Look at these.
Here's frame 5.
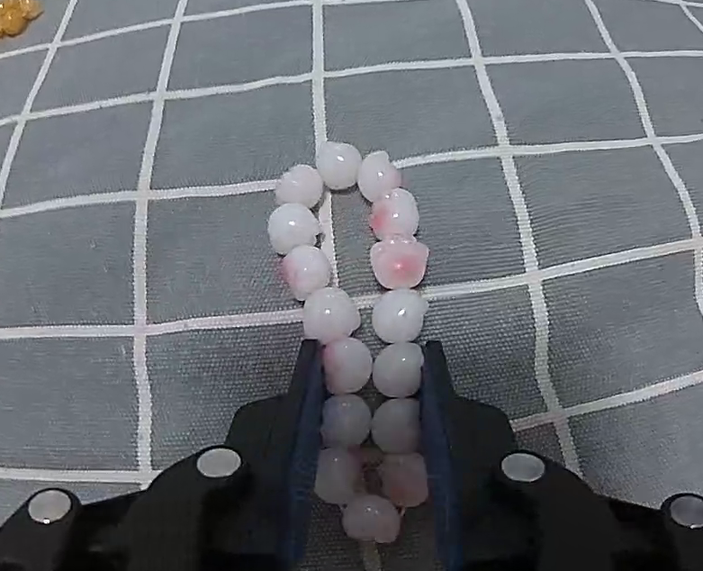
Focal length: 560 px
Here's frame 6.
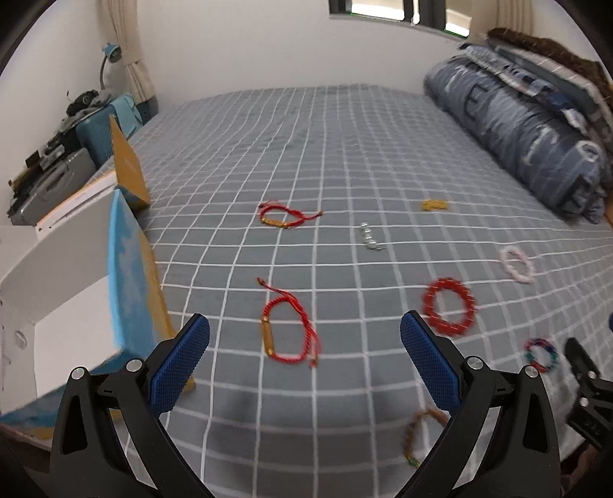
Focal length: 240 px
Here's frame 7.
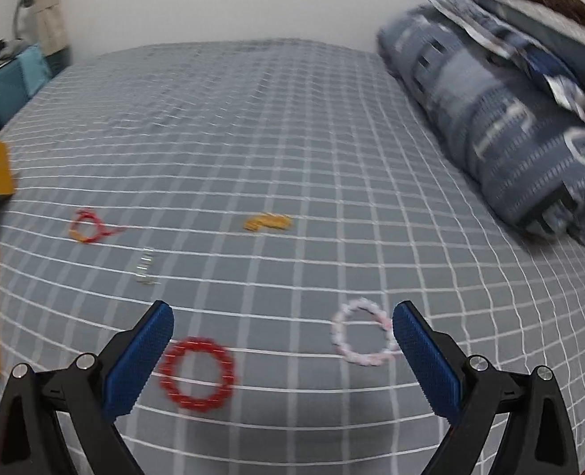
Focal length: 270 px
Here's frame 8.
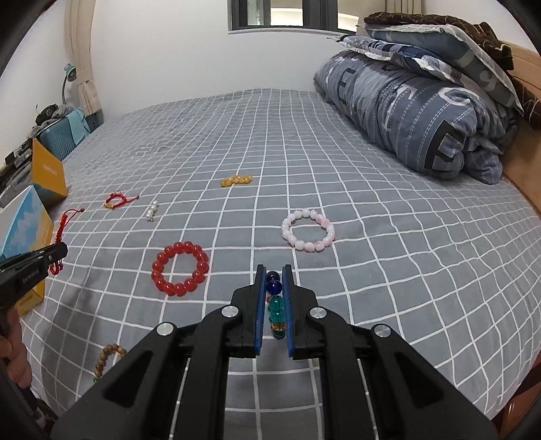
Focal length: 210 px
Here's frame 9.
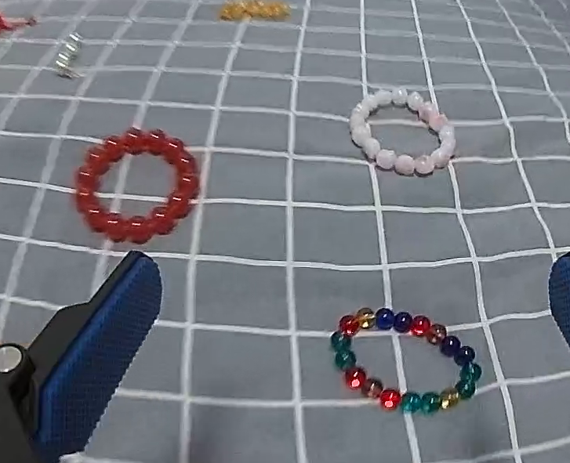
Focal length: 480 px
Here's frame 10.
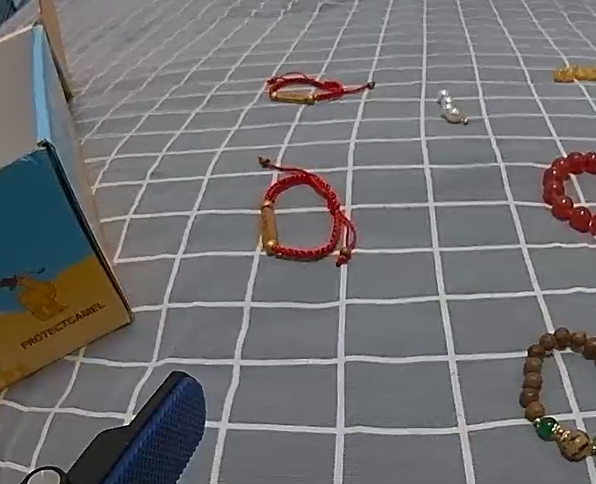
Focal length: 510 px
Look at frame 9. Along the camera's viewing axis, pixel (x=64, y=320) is 3.5in out.
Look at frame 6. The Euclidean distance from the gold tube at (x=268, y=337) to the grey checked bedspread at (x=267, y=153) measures 18.3in.
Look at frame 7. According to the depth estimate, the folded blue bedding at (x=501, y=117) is 13.0in from the camera.
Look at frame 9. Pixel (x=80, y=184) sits 10.3in from the camera.
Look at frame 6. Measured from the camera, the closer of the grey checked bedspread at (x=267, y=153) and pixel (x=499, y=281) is pixel (x=499, y=281).
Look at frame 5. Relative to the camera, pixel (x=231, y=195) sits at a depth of 5.6in.
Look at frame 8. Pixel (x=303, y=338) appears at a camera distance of 2.5in.
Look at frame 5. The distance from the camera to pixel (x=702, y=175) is 5.5in.
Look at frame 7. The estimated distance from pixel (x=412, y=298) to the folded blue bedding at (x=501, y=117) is 13.8in.
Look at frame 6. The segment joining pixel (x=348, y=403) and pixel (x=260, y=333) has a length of 4.3in.
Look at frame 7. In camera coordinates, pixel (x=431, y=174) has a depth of 18.7in.
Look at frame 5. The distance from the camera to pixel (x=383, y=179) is 5.4in.
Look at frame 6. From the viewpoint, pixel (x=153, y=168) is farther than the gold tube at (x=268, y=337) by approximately 13.6in.
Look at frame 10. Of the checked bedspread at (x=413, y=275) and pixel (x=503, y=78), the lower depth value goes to the checked bedspread at (x=413, y=275).
